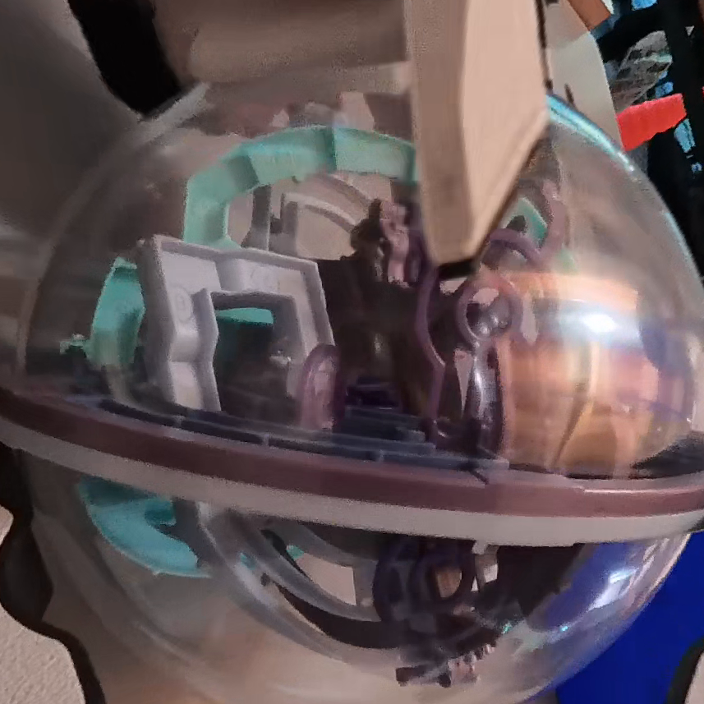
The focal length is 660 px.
1. how far away is the spot at x=427, y=402 from the camera in this shot
Use metres. Just the number.
0.096
2. When you look at this picture and think about how far things are from the camera, which would you say is nearer, the spot at x=462, y=79 or the spot at x=35, y=493?
spot at x=462, y=79
3. If I'm looking through this camera, how far away is the spot at x=390, y=62? Use metres. Just the number.
0.113
4. How far back from the lens is the spot at x=519, y=336? Use metres. Just the number.
0.101
5. What depth would a depth sensor at the camera report for the spot at x=247, y=649? Use metres. Just the number.
0.103
6. So how far away from us is the spot at x=226, y=282 in this picture? Use metres. Just the number.
0.106
7. How far do you reckon the spot at x=519, y=336 is from the spot at x=226, y=282? Use metres. Just the number.
0.046
